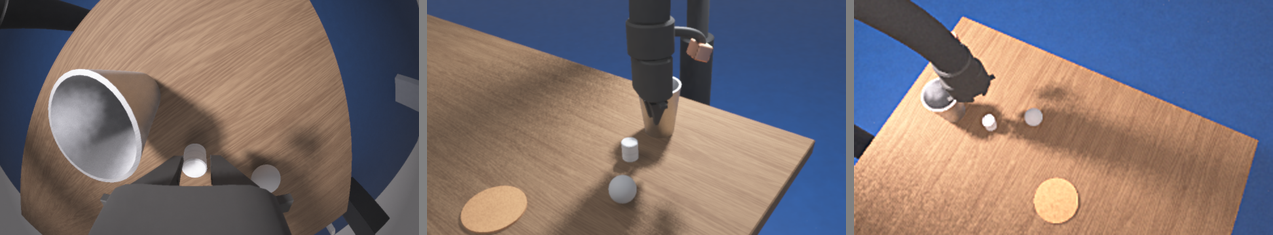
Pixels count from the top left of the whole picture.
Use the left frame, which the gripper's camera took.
To face the ball head-on, the hand should translate 0.078 m to the right and 0.061 m down.
To face the cylinder head-on, the hand should translate 0.005 m to the left and 0.028 m down.
To face the cup head-on, the hand should translate 0.091 m to the left and 0.020 m up.
